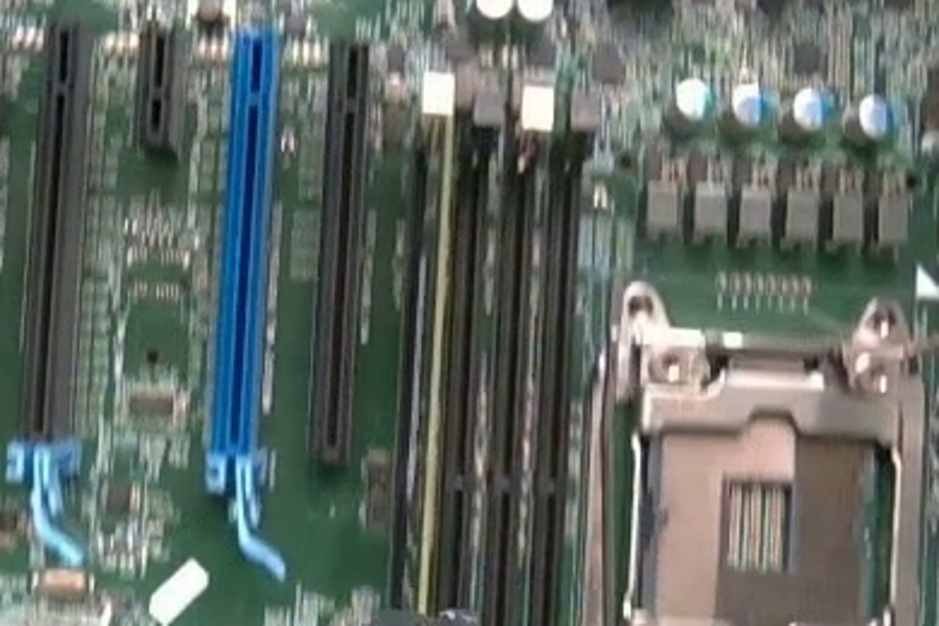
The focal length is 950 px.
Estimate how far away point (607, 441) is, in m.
0.205
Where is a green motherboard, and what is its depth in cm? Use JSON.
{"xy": [311, 97], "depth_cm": 21.1}
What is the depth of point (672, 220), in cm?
20.7
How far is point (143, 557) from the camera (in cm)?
20.6
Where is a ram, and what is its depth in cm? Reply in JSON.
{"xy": [434, 461], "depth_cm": 20.6}
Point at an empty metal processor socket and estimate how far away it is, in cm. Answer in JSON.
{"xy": [757, 509], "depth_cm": 20.8}
